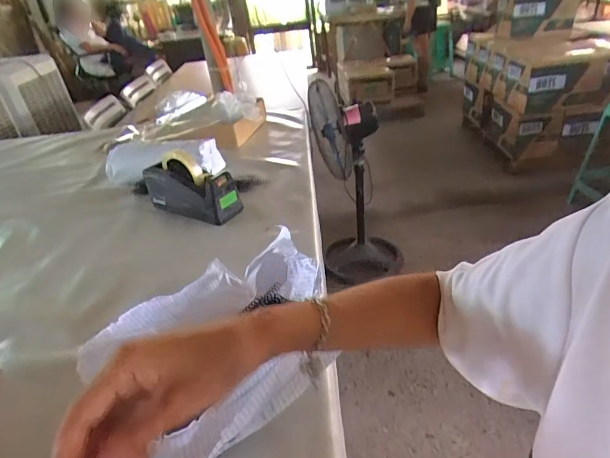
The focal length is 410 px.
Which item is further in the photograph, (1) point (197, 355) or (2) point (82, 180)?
(2) point (82, 180)

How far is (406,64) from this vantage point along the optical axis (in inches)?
106.35

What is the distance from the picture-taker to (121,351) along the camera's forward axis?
253 mm

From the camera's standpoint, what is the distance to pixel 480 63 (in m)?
2.116

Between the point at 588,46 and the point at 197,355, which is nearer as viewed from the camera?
the point at 197,355

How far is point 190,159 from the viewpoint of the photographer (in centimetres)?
80.5

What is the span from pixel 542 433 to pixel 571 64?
2025mm

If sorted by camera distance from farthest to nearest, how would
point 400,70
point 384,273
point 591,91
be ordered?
1. point 400,70
2. point 591,91
3. point 384,273

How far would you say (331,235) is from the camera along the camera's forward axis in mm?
1912

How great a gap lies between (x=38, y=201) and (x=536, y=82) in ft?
6.262

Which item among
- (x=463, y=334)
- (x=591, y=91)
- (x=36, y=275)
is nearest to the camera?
(x=463, y=334)

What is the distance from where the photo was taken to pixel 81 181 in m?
0.986

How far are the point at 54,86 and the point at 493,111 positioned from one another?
215.7cm

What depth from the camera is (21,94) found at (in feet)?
6.271

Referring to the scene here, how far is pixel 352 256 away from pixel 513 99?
1.096 meters

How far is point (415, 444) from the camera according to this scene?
116.2 cm

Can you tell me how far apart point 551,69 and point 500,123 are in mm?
353

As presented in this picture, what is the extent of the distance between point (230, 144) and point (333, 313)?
0.870 m

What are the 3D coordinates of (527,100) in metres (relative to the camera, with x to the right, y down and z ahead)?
(1.014, -0.584, 1.826)

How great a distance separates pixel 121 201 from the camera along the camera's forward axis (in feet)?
3.110

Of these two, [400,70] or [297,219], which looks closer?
[297,219]

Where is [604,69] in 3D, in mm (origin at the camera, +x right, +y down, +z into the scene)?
(1316, -700, 1739)

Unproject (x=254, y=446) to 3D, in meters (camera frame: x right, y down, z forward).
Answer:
(-0.051, 0.220, 0.423)
